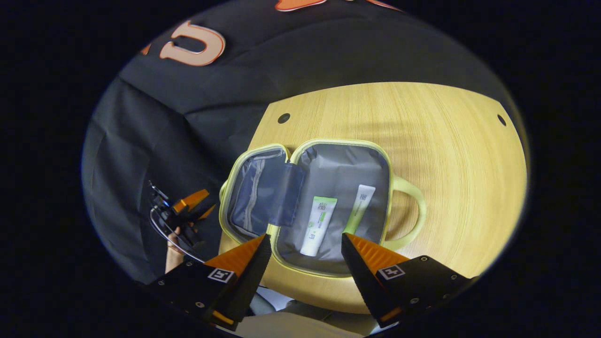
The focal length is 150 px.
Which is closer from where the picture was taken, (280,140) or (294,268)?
(294,268)

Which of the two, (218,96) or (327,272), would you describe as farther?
(218,96)

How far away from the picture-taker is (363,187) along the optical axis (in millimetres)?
274

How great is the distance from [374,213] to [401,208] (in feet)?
0.224

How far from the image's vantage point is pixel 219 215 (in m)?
0.371

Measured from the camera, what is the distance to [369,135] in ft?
1.093

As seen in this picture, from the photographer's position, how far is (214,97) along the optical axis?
1.574 ft

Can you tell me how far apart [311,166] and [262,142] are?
271mm

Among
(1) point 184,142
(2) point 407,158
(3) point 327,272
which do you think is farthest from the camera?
(1) point 184,142

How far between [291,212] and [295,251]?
0.097m

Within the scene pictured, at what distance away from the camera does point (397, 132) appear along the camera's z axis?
29.9 cm

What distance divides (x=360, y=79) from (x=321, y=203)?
1.468 feet

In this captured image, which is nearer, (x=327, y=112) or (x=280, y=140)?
(x=327, y=112)

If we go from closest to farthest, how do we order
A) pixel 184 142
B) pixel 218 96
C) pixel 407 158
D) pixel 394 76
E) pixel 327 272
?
pixel 327 272 → pixel 407 158 → pixel 394 76 → pixel 218 96 → pixel 184 142

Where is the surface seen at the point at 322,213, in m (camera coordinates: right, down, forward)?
(0.042, 0.088, 0.284)

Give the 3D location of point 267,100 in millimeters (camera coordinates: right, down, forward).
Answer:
(-140, -349, 554)

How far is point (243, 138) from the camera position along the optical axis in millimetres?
738

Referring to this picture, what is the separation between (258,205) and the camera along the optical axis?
379 mm

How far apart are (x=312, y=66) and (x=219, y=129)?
21.44 inches

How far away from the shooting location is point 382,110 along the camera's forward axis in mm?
335

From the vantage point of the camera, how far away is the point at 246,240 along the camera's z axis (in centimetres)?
32.5

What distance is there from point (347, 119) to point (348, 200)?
253 millimetres

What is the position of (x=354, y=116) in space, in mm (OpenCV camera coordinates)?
(149, -182, 375)
